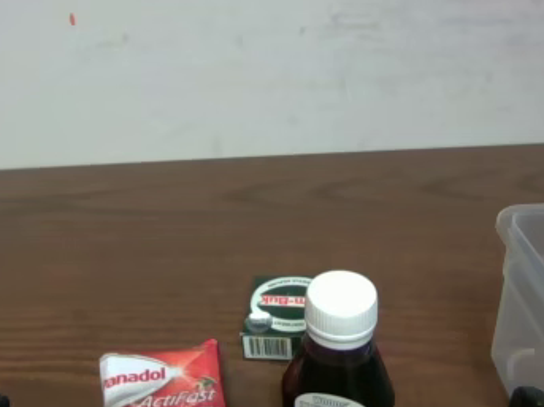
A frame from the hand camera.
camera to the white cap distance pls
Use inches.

8.4 inches

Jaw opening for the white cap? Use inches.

1.1 inches

